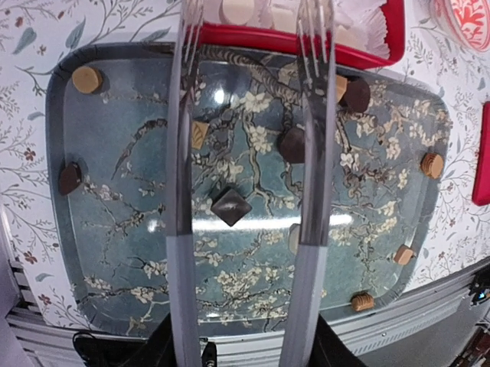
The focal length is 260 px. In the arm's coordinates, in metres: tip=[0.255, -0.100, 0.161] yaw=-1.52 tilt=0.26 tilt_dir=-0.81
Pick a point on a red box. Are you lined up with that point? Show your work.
Red box: pixel (222, 34)
Going straight down, the gripper lands at: (210, 193)
Error right in the image: about 0.007 m
Error up in the image: about 0.130 m
Image right, in the arm's axes = (cos(yaw), sin(yaw)) = (cos(-1.52), sin(-1.52)) = (0.051, -0.999)
Image up, in the arm's axes = (-sin(yaw), cos(yaw)) = (0.999, 0.051)
Move = error right * image right + error up * image up = 0.007 * (0.051, -0.999) + 0.130 * (0.999, 0.051) = (0.130, 0.000) m
Goal = tip + move = (0.255, -0.100) + (0.130, 0.000) = (0.385, -0.100) m
Length of the move = sqrt(0.130^2 + 0.000^2) = 0.130 m
Lined up (within 0.02 m)? 0.130 >= 0.02, so no
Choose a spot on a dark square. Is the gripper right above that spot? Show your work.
Dark square: pixel (230, 206)
Going straight down, the gripper lands at: (210, 193)
Error right in the image: about 0.016 m
Error up in the image: about -0.007 m
Image right, in the arm's axes = (cos(yaw), sin(yaw)) = (cos(-1.52), sin(-1.52)) = (0.051, -0.999)
Image up, in the arm's axes = (-sin(yaw), cos(yaw)) = (0.999, 0.051)
Move = error right * image right + error up * image up = 0.016 * (0.051, -0.999) + (-0.007) * (0.999, 0.051) = (-0.006, -0.016) m
Goal = tip + move = (0.255, -0.100) + (-0.006, -0.016) = (0.249, -0.116) m
Length of the move = sqrt((-0.006)^2 + (-0.016)^2) = 0.017 m
Lined up (within 0.02 m)? 0.017 < 0.02, so yes
